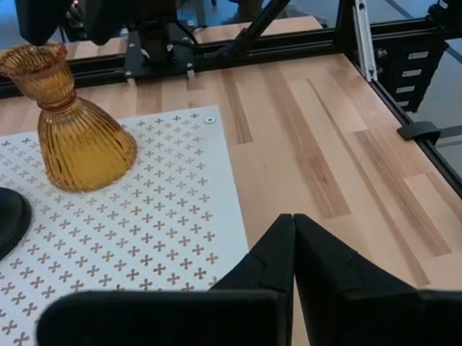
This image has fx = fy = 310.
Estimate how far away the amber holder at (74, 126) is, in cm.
20.3
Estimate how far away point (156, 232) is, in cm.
21.7
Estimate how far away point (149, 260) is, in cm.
20.1
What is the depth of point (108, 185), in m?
0.245
